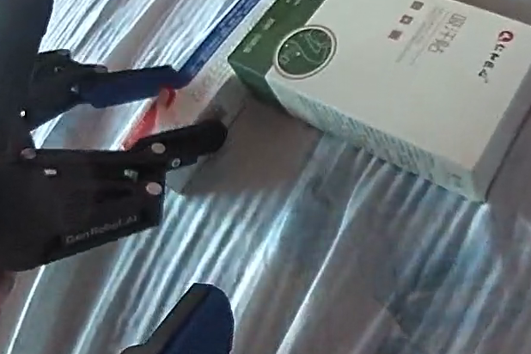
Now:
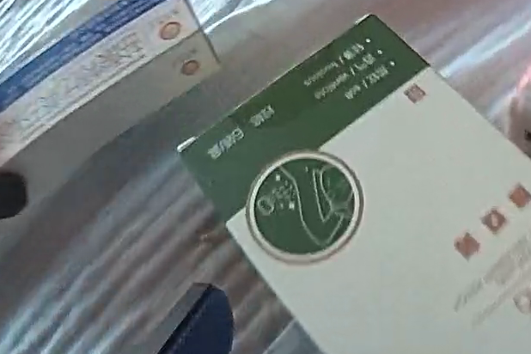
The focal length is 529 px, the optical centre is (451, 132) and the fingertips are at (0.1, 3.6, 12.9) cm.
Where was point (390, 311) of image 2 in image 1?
[364, 77]
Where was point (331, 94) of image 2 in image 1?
[302, 1]
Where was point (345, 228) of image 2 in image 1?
[329, 51]
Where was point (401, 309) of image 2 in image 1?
[369, 74]
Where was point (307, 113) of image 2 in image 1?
[292, 13]
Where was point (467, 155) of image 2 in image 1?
out of view
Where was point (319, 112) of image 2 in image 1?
[298, 10]
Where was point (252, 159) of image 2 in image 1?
[270, 44]
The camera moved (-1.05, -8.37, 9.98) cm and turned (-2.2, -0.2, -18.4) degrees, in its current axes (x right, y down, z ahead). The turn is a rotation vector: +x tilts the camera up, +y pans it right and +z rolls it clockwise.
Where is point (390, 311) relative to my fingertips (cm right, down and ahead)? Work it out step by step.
Match in image 1: (364, 77)
Lens distortion: small
Without the rotation = (364, 77) rotated by (2.2, 0.2, 18.4) degrees = (391, 32)
Disparity in y = 32 - 311 = -279 px
Pixels from centre = 32 - 132 = -100 px
Depth = (focal length · move down - pixels from centre · move ahead) / disparity = (529 · (-8.37) - (-100) · 9.98) / (-279) = (-4427.73 - (-998)) / (-279) = -3429.73 / (-279) = 12.3 cm
Right of the camera ≈ -1.5 cm
Down from the camera ≈ 4.4 cm
Offset = (right, down, depth) - fingertips = (-1.5, 4.4, 12.3) - (0.1, 3.6, 12.9) = (-1.6, 0.8, -0.6) cm
Between the fingers? yes
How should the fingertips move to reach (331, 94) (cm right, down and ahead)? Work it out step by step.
Match in image 1: (302, 1)
Lens distortion: too large to triangulate
Estimated depth ≈ 14.6 cm
Right of the camera = (x - centre x) · depth / focal length = (331 - 451) · 14.6 / 529 = -3.3 cm
Down from the camera = (y - centre y) · depth / focal length = (94 - 132) · 14.6 / 529 = -1.0 cm
Offset = (right, down, depth) - fingertips = (-3.3, -1.0, 14.6) - (0.1, 3.6, 12.9) = (-3.4, -4.6, 1.7) cm
Between the fingers? no
